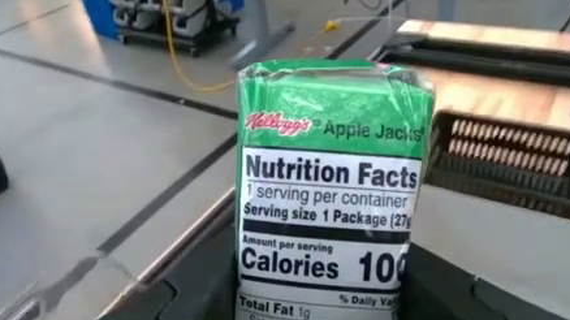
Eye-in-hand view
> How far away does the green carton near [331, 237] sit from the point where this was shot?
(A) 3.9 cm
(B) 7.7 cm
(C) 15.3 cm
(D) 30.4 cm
B
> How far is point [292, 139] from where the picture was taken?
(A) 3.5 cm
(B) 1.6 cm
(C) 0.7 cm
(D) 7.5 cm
D
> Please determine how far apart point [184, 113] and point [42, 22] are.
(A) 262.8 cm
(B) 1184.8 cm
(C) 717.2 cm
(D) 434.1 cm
A
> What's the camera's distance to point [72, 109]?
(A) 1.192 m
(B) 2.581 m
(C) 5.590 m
B
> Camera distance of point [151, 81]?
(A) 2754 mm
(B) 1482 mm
A
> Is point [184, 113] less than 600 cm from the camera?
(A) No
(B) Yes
B
